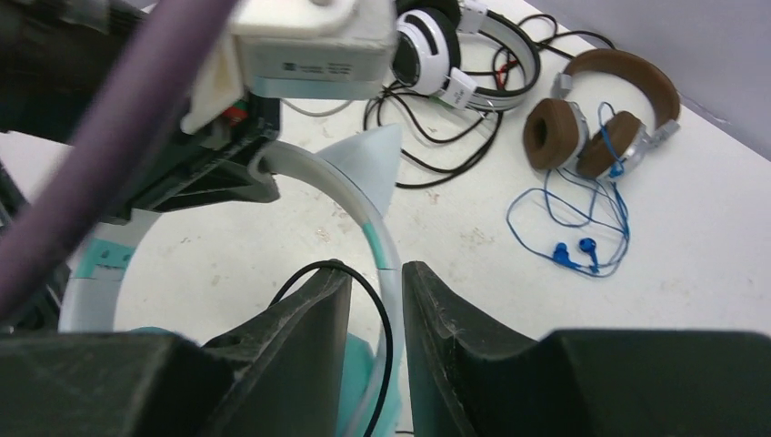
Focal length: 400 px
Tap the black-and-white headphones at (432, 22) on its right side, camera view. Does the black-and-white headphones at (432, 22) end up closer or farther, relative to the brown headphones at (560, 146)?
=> farther
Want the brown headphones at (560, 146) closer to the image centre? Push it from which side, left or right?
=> right
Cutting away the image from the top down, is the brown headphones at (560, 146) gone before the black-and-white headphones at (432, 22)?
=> no
